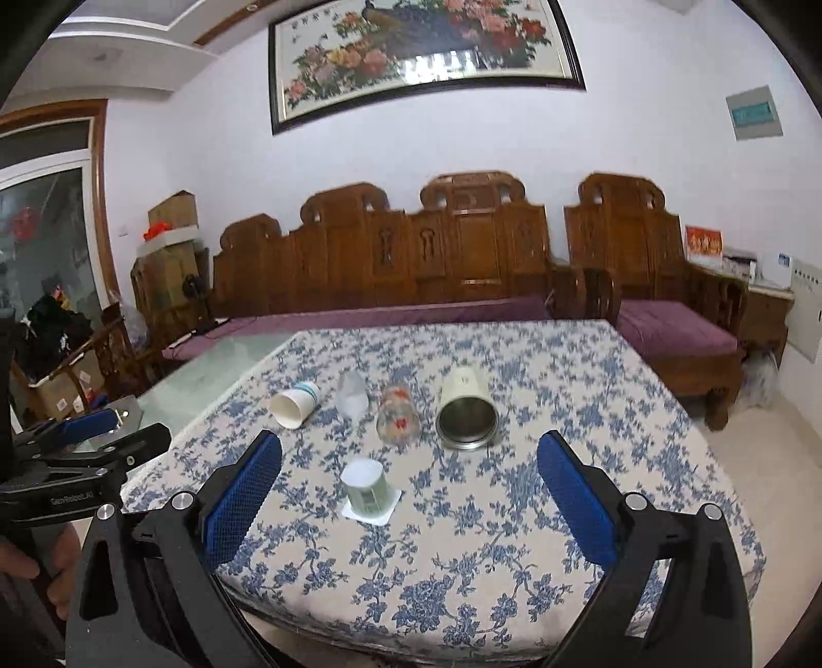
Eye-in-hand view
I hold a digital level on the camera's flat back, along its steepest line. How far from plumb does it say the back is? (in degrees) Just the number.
21

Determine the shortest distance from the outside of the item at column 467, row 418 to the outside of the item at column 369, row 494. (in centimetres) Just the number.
11

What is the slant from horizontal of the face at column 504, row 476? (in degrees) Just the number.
0

